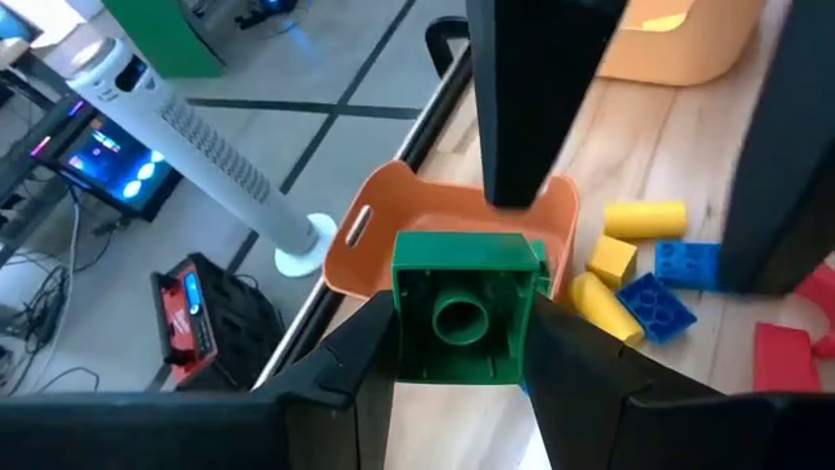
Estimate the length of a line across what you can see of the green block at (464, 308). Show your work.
Real size: about 3.8 cm
Opposite edges: (463, 383), (466, 232)
Apparent size = sqrt((466 - 463)^2 + (383 - 232)^2) = 151 px
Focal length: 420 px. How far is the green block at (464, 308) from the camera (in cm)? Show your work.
Depth = focal length * real size / apparent size = 420 * 3.8 / 151 = 10.6 cm
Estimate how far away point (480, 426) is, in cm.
33.5
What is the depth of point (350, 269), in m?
0.409
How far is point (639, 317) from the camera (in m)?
0.315
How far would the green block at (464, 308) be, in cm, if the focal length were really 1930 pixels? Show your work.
Depth = focal length * real size / apparent size = 1930 * 3.8 / 151 = 48.6 cm
